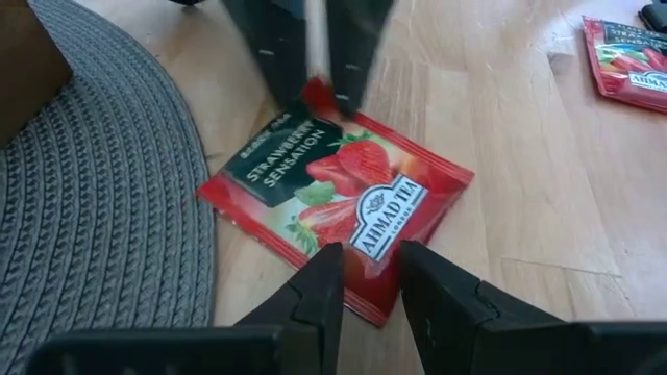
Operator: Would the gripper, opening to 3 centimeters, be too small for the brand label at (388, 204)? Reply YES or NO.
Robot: NO
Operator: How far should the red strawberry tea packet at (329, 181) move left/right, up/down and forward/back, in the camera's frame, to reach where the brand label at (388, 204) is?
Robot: Right: 2.3 centimeters, then down: 0.9 centimeters, then back: 0.4 centimeters
